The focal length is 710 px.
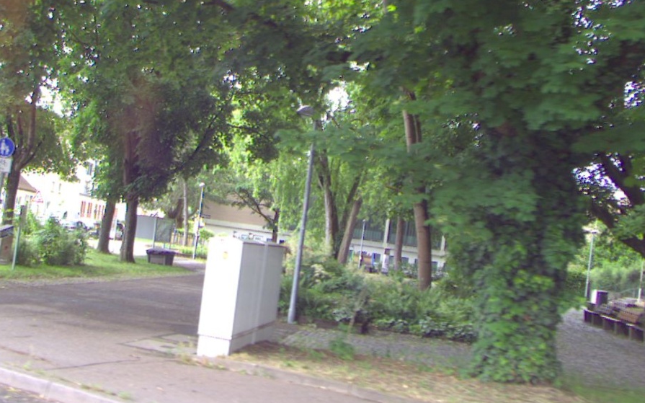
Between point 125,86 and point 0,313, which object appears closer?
point 0,313

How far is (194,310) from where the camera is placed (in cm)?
1386

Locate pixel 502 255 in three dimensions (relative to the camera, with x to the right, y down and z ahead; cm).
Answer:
(202, 60, 853)

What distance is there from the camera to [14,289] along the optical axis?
13383 mm

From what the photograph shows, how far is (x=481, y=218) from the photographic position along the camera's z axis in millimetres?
8656

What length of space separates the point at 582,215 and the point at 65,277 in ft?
43.3

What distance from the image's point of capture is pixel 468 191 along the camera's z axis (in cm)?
807

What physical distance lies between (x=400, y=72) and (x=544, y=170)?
1998 mm

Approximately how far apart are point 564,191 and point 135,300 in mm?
8684

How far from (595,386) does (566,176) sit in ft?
10.4

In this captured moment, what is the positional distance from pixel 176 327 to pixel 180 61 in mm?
5042

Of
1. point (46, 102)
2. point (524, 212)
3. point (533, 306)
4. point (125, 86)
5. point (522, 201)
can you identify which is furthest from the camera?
point (46, 102)

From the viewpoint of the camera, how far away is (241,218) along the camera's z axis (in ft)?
235

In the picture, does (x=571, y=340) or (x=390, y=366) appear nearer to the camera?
(x=390, y=366)

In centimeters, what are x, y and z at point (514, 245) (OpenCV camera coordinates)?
(217, 49, 862)

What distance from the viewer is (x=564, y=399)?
26.6ft

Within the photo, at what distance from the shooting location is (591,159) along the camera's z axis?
337 inches

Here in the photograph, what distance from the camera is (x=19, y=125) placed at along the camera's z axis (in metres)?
28.9

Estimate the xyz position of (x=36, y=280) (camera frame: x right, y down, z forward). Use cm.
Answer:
(-662, 174, 1568)

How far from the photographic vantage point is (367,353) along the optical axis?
1037 cm

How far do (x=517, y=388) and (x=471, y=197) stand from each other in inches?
84.7

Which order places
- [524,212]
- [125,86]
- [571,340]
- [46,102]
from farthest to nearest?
[46,102], [125,86], [571,340], [524,212]

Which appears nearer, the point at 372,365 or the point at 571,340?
the point at 372,365
